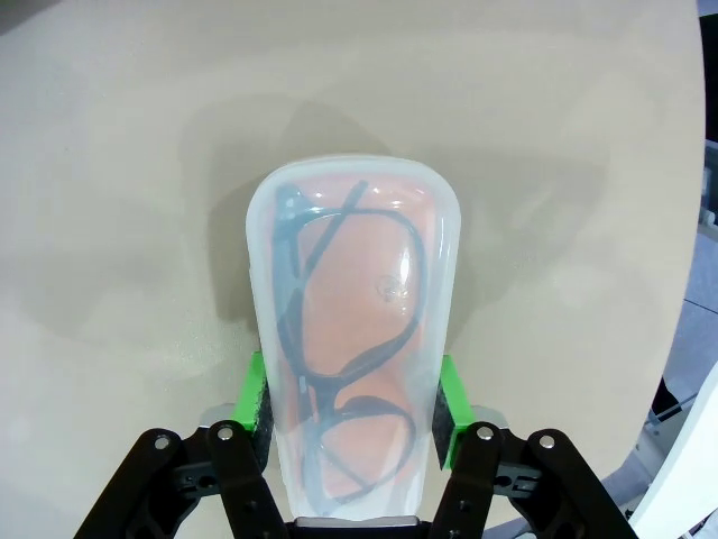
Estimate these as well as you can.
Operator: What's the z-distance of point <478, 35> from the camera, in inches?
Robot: 4.7 inches
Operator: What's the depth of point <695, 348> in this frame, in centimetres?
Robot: 156.0 centimetres
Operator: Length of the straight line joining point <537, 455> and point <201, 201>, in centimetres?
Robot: 13.0 centimetres
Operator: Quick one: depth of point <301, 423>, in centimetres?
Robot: 12.8 centimetres
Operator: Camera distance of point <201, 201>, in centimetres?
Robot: 13.0 centimetres
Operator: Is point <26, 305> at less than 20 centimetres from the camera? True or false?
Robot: true
